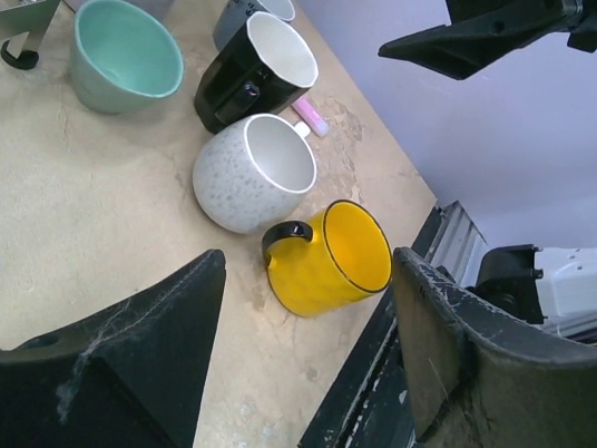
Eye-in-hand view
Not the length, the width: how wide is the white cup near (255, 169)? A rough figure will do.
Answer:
about 0.11 meters
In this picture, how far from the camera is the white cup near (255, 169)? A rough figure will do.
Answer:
about 0.34 meters
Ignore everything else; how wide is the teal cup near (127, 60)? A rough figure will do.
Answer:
about 0.09 meters
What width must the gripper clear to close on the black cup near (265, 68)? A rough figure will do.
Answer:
about 0.07 meters
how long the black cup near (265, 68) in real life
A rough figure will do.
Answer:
about 0.13 meters
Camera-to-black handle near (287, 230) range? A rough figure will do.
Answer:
about 0.35 meters
